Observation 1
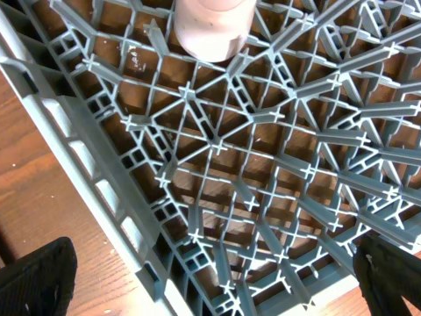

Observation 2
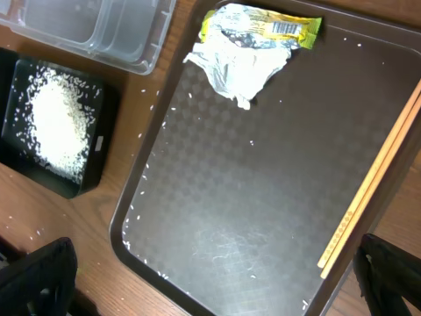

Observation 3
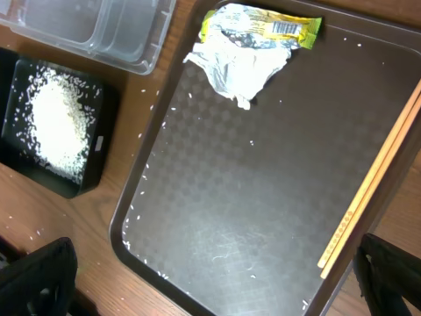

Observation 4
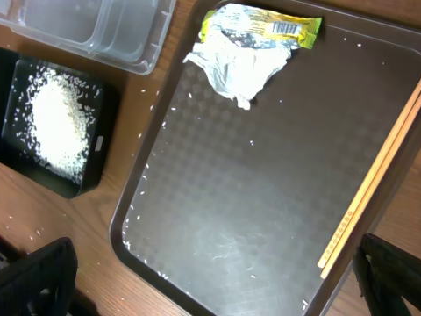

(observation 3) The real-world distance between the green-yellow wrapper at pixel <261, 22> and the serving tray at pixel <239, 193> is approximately 20 cm.
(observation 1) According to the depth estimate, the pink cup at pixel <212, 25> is 21 cm from the camera.
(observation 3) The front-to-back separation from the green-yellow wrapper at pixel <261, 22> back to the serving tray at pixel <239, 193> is 5 cm.
